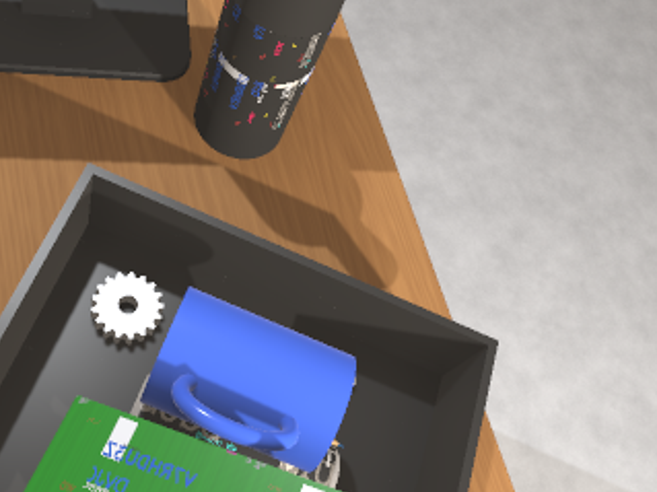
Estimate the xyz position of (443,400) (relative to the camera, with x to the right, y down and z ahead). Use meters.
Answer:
(0.082, 0.111, 0.581)

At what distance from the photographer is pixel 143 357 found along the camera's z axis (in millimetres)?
539

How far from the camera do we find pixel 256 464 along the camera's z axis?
0.40 m

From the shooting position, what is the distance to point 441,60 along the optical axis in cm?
178.5

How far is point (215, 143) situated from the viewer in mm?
627

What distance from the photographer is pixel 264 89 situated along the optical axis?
1.832 feet

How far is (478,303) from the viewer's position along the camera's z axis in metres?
1.53

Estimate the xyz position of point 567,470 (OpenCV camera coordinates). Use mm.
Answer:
(416, 393, 1437)

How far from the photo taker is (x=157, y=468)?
39.8cm

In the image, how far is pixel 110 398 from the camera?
52.0 centimetres

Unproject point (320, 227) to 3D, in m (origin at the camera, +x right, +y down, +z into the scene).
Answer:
(-0.007, -0.015, 0.633)

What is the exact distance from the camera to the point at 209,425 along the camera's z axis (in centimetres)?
39.7
